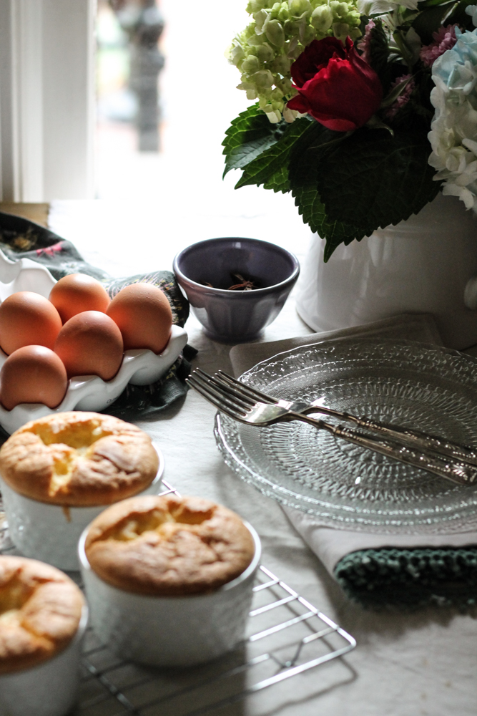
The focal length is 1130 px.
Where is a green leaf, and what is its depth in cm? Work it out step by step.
Position in the image: (310, 194)
Opposite edges: (316, 122), (332, 253)
Size in the image = √((332 - 316)² + (253 - 122)²) = 132 px
Physical size ≈ 9.0 cm
Depth = focal length · physical size / size in the image = 1130 · 9.0 / 132 = 77.0 cm
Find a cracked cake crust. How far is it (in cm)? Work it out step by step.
Position in the image: (168, 545)
Opposite edges: (85, 545), (254, 546)
Size in the image = √((254 - 85)² + (546 - 545)²) = 169 px
Physical size ≈ 8.5 cm
Depth = focal length · physical size / size in the image = 1130 · 8.5 / 169 = 56.8 cm
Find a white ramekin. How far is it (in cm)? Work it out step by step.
Position in the image: (170, 617)
Opposite edges: (91, 618), (247, 614)
Size in the image = √((247 - 91)² + (618 - 614)²) = 156 px
Physical size ≈ 7.7 cm
Depth = focal length · physical size / size in the image = 1130 · 7.7 / 156 = 55.8 cm
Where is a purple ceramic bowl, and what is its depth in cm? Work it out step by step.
Position in the image: (221, 276)
Opposite edges: (178, 281), (292, 286)
Size in the image = √((292 - 178)² + (286 - 281)²) = 114 px
Physical size ≈ 8.7 cm
Depth = focal length · physical size / size in the image = 1130 · 8.7 / 114 = 86.2 cm
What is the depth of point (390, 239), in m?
0.802
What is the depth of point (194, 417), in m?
0.772
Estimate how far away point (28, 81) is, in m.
1.113
